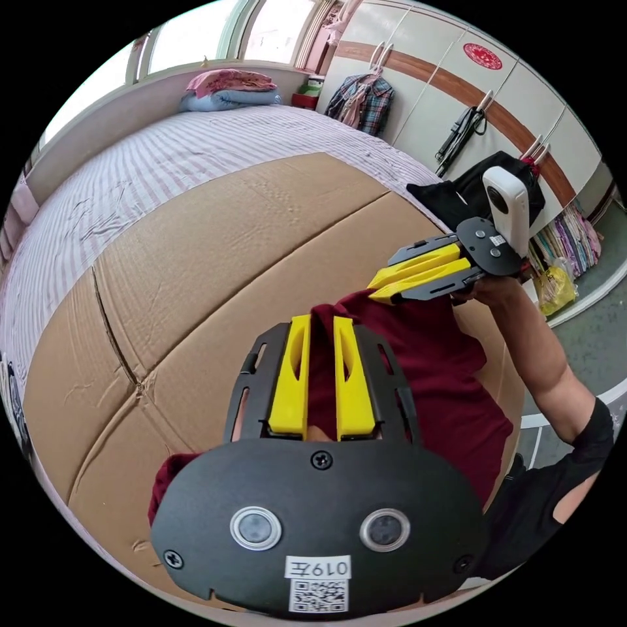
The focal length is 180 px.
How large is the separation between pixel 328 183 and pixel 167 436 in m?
0.598

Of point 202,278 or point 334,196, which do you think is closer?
point 202,278

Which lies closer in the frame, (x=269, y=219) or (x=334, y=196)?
(x=269, y=219)

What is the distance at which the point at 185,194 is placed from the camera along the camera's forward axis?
0.940ft

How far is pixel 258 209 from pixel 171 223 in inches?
6.83

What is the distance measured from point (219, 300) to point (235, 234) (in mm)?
125

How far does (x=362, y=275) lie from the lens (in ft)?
1.021

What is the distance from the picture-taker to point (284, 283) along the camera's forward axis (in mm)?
269

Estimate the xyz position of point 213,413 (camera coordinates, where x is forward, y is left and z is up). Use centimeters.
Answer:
(18.4, 12.2, -11.3)

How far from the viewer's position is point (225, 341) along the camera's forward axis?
219mm

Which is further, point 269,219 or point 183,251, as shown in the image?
point 269,219

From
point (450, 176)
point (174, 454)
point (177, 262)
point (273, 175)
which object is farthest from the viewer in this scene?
point (450, 176)

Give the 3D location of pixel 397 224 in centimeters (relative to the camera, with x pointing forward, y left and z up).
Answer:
(40.9, -21.0, 24.0)

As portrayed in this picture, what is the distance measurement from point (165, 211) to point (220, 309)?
0.884 ft

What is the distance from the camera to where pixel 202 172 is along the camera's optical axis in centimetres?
36.6

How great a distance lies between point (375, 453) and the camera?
1.88 inches

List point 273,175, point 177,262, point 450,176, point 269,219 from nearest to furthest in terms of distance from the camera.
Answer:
point 177,262 < point 269,219 < point 273,175 < point 450,176

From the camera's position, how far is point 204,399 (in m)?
0.187

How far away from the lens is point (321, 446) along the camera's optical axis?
5.1 centimetres

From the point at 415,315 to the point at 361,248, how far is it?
6.39 inches

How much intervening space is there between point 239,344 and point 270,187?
349 millimetres

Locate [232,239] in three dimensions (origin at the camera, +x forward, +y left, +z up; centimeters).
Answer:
(27.5, 13.8, 13.2)

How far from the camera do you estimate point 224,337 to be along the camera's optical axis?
0.220 metres
